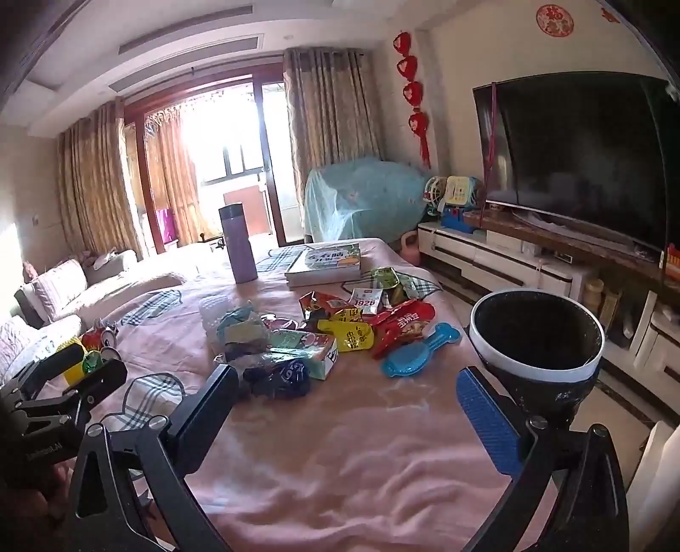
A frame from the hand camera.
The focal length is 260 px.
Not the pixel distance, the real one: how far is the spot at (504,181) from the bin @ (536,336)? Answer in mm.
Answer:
1232
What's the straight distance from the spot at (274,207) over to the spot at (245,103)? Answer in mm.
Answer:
1843
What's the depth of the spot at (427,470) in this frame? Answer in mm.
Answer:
167
